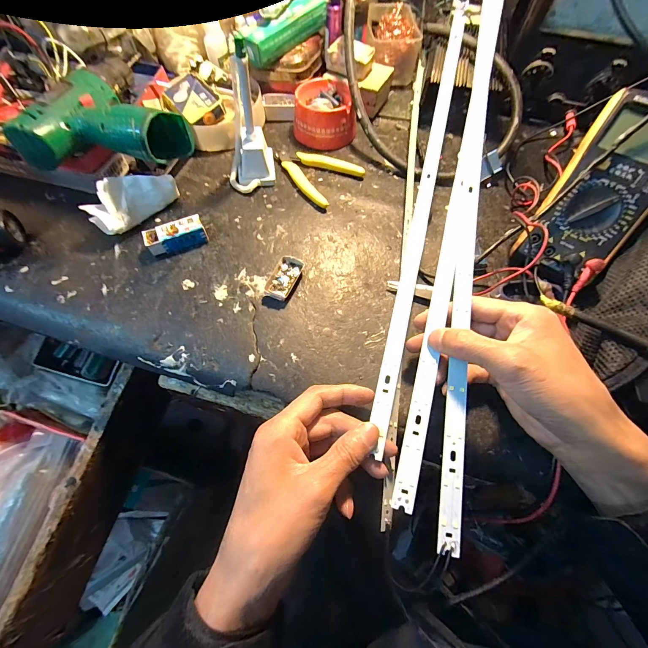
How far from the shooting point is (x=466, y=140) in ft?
1.038

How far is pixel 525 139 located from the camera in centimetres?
44.2

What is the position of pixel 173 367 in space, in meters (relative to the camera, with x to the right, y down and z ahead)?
(-0.142, 0.041, 0.292)

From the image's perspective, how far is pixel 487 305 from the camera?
25.3 cm

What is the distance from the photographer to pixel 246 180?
1.251 feet

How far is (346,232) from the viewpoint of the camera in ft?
1.173

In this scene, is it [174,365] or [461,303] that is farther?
[174,365]

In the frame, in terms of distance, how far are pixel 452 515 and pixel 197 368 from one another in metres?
0.239

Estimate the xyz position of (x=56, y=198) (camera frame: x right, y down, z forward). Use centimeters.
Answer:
(-32.2, -15.1, 37.1)

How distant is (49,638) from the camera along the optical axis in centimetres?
35.1

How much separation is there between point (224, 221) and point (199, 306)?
0.369ft

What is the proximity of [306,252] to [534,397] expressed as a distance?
0.246 metres

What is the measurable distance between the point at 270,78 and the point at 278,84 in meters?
0.014

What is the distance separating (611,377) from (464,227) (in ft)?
0.543

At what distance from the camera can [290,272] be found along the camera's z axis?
0.323 m

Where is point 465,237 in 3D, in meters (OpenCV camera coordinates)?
(0.129, -0.079, 0.280)

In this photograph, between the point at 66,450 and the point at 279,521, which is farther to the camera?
the point at 66,450

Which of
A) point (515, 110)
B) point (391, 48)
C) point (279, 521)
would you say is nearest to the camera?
point (279, 521)

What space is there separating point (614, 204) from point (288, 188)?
0.339 meters

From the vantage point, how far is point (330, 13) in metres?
0.412

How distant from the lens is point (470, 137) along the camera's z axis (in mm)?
312

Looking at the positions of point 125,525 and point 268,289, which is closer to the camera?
point 268,289

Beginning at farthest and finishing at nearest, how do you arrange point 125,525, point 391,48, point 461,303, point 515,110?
point 125,525 > point 391,48 > point 515,110 > point 461,303
